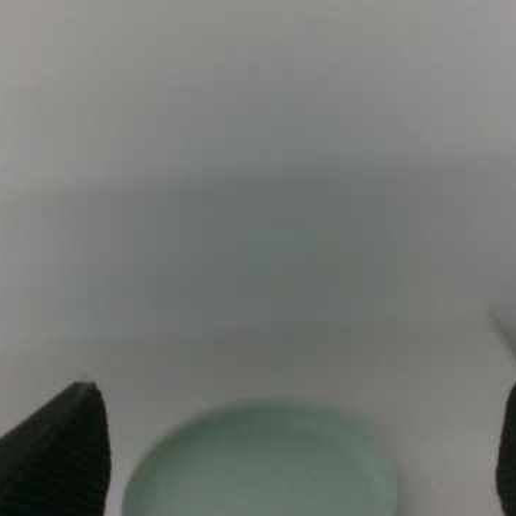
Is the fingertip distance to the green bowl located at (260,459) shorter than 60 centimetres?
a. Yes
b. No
a
